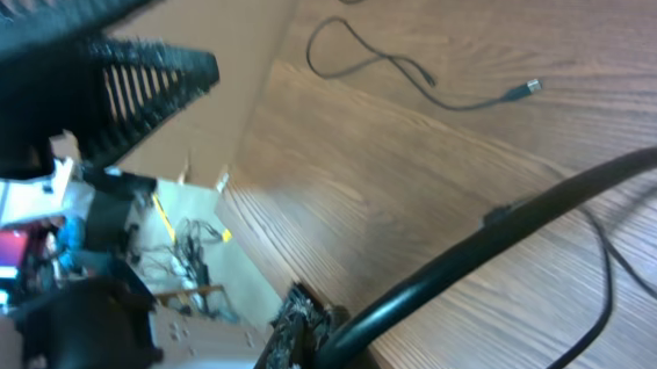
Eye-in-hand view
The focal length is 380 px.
Please determine how far apart pixel (419,156) and pixel (48,353) are. Report lengths in centimeters. A rough figure will do. Answer in a sentence.
=> My estimate is 49 cm.
Which of pixel (294,121) and pixel (419,156) is at the front, depth-wise? Answer in a sentence.
=> Pixel (419,156) is closer to the camera.
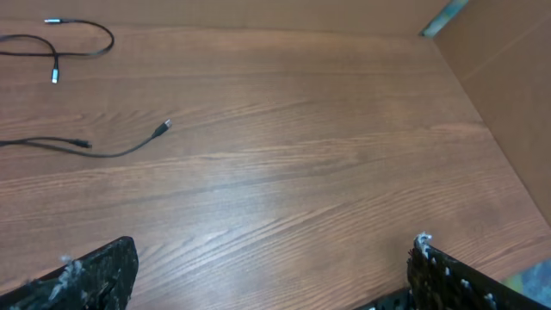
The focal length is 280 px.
Please determine how far apart pixel (102,38) and pixel (195,27) are. Report lengths in centimeters. A rough figure will do. Answer in a sentence.
=> My estimate is 22 cm.
Which of pixel (400,15) and pixel (384,189) is at the front, depth-wise? Answer in a sentence.
=> Pixel (384,189) is closer to the camera.
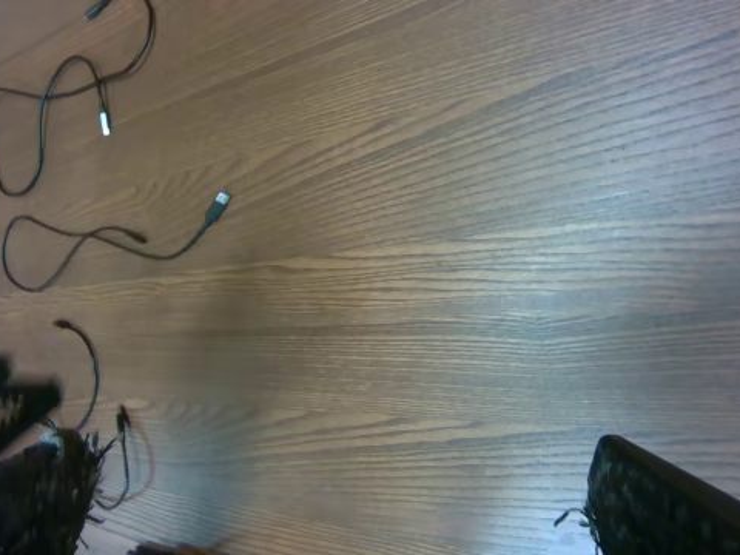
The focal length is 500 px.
Please determine how far apart pixel (483,515) and pixel (566,390) are. Report lengths in centimeters. A rough figure will do. Answer in a sentence.
=> My estimate is 14 cm.
Which of pixel (316,515) and pixel (79,230) is at the front, depth-wise? Answer in a sentence.
=> Pixel (316,515) is closer to the camera.
